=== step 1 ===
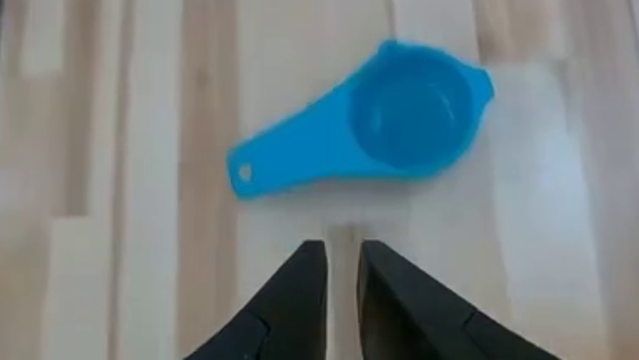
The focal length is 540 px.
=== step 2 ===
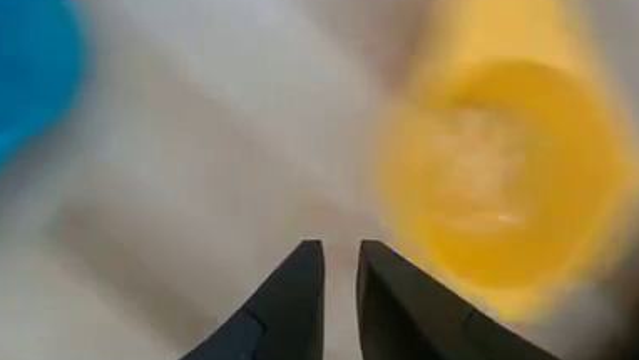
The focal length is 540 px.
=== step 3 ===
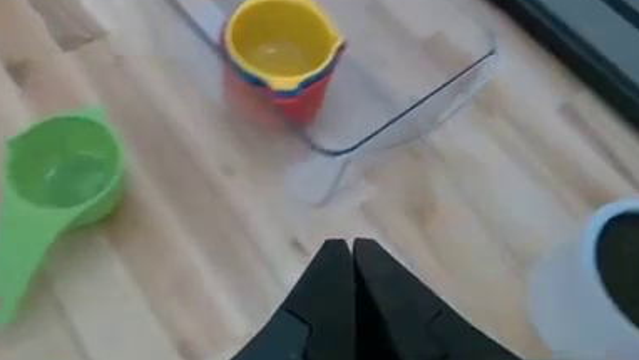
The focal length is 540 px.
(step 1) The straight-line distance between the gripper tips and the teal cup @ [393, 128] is eight inches.
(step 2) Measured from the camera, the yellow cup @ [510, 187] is nine inches away.
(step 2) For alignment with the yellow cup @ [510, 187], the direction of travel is right.
